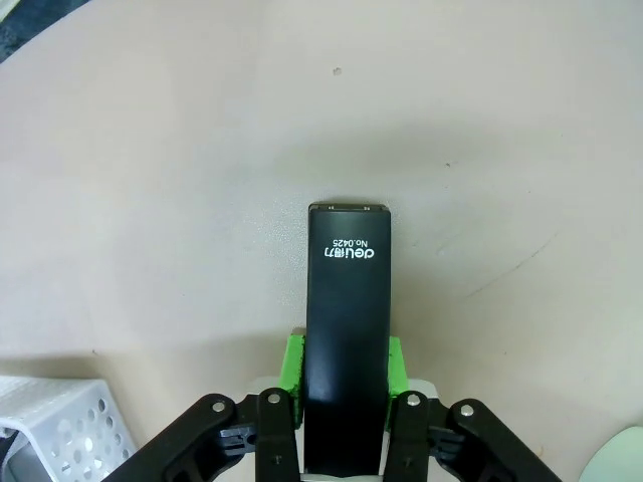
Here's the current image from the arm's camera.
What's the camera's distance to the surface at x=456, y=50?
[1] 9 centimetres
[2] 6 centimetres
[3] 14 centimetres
[3] 14 centimetres
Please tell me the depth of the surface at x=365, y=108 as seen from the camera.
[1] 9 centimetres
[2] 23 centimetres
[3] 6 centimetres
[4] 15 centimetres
[4] 15 centimetres
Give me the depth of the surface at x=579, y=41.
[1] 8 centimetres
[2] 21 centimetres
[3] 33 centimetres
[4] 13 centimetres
[4] 13 centimetres
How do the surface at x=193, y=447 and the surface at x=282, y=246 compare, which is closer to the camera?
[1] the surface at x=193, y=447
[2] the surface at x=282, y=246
[1] the surface at x=193, y=447
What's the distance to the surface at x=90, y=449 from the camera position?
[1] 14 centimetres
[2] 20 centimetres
[1] 14 centimetres
